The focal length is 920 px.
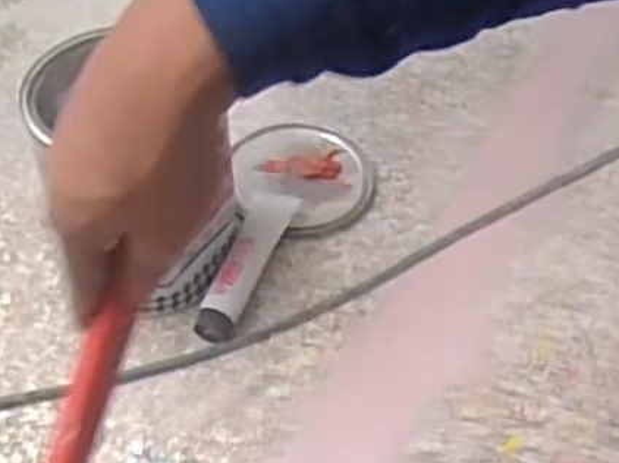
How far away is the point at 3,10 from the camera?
1163 millimetres

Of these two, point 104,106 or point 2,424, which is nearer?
point 104,106

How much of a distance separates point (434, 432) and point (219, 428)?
7.08 inches

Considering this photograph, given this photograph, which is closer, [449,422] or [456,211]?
[449,422]

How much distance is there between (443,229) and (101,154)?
63.3 cm

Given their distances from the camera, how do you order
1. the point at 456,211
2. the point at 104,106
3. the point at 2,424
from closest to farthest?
the point at 104,106
the point at 2,424
the point at 456,211

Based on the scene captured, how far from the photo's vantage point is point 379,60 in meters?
0.34

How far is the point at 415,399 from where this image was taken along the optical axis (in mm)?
792

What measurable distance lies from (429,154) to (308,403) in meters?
0.34

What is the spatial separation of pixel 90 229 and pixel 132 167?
1.77 inches

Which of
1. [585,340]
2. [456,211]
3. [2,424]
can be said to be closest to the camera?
[2,424]

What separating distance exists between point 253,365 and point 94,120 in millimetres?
510

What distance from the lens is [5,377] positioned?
795mm

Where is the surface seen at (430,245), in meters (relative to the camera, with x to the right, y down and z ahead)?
(0.117, 0.014, 0.912)

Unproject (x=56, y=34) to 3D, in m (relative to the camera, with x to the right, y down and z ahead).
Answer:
(-0.310, -0.241, 1.120)

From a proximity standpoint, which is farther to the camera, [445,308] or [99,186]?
[445,308]

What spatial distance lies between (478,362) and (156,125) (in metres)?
0.56

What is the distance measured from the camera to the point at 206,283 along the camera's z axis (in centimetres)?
85.0

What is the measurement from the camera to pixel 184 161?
329 mm

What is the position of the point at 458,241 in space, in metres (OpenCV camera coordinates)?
(0.144, 0.010, 0.913)

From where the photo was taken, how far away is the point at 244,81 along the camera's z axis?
1.102ft

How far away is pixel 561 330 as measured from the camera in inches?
33.46

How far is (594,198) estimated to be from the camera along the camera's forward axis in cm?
96.2
